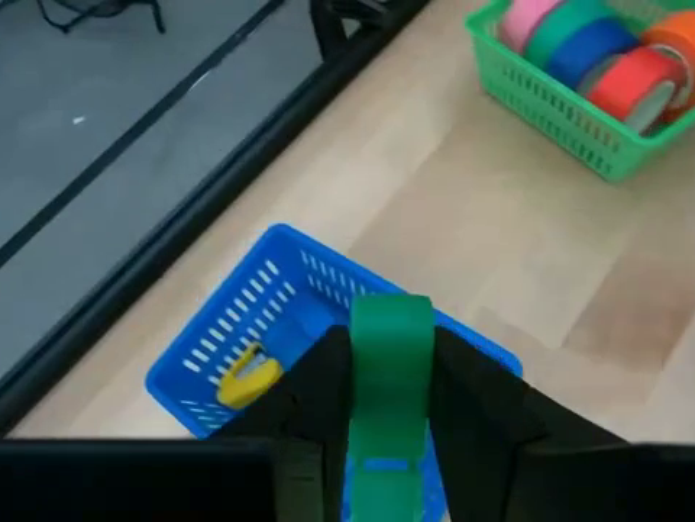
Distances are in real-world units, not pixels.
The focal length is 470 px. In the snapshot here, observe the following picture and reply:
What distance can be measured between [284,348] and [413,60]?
257 millimetres

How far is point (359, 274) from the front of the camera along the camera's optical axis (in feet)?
0.800

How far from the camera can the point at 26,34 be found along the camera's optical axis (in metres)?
2.073

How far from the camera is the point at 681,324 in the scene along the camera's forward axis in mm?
256

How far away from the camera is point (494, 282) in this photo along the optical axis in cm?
28.7

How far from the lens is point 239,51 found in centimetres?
175.4

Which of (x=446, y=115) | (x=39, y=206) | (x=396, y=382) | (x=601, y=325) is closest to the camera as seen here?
(x=396, y=382)

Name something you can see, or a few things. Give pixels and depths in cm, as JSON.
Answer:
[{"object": "green stapler", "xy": [390, 380], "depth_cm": 9.5}, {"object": "tape", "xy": [627, 58], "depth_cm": 26.9}, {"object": "blue basket", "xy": [254, 322], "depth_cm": 28.1}]

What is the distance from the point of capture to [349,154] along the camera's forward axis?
1.157 feet

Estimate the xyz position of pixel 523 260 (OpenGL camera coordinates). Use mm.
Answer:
(108, 0, -290)

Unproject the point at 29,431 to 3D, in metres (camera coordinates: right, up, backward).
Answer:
(-0.206, -0.110, -0.297)

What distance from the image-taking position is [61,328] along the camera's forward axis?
323 millimetres

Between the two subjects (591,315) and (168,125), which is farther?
(168,125)

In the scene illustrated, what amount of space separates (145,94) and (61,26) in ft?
2.281

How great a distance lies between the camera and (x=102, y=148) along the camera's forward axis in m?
1.642

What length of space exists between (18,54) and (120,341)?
233.1 cm

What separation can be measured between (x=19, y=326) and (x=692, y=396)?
5.229 ft

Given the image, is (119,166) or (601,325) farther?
(119,166)
